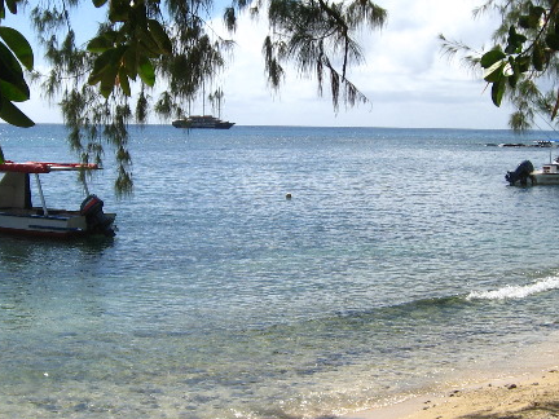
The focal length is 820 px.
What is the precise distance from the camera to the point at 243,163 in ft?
207

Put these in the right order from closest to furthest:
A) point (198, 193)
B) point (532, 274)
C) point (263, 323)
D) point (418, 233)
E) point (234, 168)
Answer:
1. point (263, 323)
2. point (532, 274)
3. point (418, 233)
4. point (198, 193)
5. point (234, 168)

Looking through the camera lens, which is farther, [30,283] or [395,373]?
[30,283]

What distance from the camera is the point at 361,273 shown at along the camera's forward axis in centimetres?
1623

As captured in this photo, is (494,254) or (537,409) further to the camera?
(494,254)

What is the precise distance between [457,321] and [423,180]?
3663cm

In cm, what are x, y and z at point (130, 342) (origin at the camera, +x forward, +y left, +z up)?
(1080, 196, -174)

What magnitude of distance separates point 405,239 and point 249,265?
5.56 meters

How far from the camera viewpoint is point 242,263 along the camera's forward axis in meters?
17.8

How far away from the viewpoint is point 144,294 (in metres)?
14.7

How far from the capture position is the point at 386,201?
3347 centimetres

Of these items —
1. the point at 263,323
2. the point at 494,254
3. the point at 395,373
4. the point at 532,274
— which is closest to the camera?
the point at 395,373

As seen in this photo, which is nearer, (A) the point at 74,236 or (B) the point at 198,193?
(A) the point at 74,236

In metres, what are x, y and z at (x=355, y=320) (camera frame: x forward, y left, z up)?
(11.88, -1.10, -1.60)

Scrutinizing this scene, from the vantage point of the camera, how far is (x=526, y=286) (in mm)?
14429

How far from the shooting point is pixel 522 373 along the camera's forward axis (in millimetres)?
8512

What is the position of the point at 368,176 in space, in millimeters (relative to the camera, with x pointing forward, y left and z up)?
(51189, -5558, 2066)

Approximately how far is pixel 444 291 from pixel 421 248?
219 inches

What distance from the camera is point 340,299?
44.6ft

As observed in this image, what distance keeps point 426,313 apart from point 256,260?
6507 mm

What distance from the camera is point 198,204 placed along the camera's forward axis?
101 feet

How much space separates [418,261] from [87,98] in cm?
1048

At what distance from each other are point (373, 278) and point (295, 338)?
5.09 m
